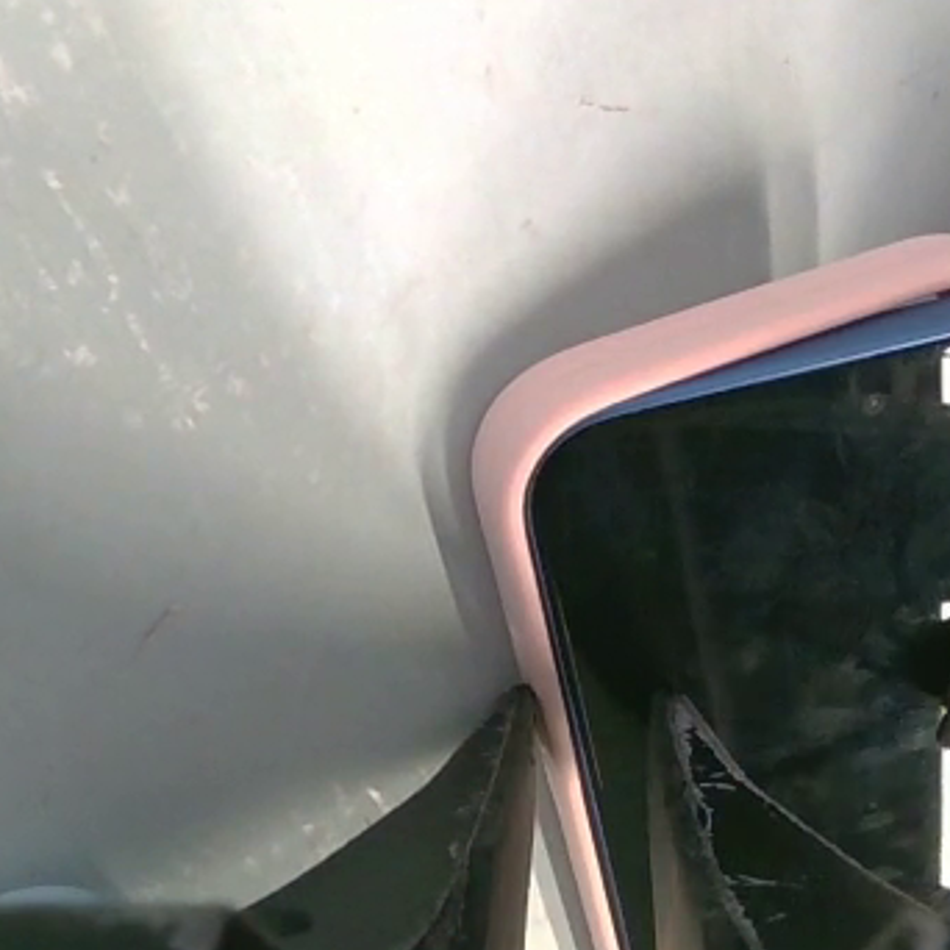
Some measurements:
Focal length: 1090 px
The arm's lateral step to align the jaws with the pink phone case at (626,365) is 5mm right.
Along the tool axis, the pink phone case sits beyond the tool tip by 15mm.
